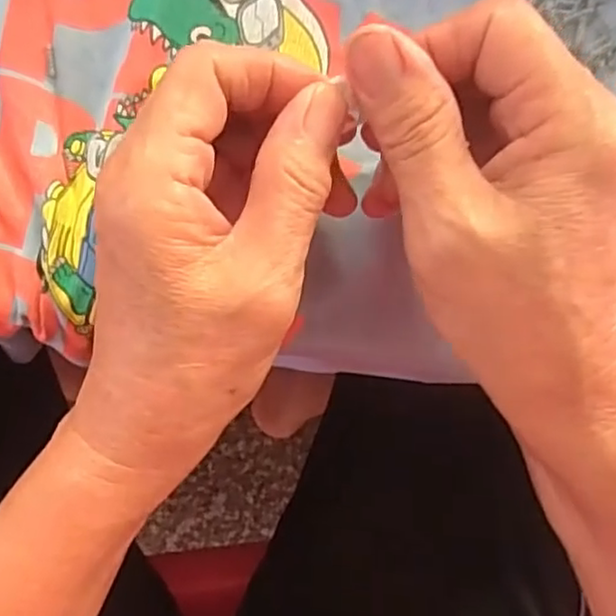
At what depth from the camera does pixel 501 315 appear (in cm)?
18.7

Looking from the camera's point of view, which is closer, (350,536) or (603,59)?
(603,59)

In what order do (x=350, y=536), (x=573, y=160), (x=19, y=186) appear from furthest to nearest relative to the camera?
(x=350, y=536) > (x=19, y=186) > (x=573, y=160)

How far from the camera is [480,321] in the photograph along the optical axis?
189mm

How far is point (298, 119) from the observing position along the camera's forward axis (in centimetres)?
19.0

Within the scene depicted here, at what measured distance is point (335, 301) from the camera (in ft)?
0.84

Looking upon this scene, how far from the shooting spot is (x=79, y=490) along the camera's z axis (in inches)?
7.85

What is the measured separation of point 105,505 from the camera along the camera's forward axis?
20.1 cm

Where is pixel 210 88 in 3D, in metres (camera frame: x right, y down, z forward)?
(-0.028, -0.062, 0.184)

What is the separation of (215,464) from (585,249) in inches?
25.55

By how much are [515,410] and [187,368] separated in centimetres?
9.5

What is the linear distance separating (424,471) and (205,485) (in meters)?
0.44

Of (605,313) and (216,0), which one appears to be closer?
(605,313)

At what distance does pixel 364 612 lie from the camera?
1.297 ft

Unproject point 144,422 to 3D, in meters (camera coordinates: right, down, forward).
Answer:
(-0.048, 0.033, 0.193)

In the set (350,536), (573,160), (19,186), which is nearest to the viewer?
(573,160)

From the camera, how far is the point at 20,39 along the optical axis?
0.749 feet

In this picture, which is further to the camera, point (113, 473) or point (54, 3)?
point (54, 3)

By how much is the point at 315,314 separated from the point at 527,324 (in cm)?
9.0

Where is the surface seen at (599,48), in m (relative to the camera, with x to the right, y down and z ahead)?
(0.114, -0.104, 0.277)

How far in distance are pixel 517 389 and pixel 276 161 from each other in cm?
9.3

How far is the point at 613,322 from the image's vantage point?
0.19 metres

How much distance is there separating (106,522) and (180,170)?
0.360ft
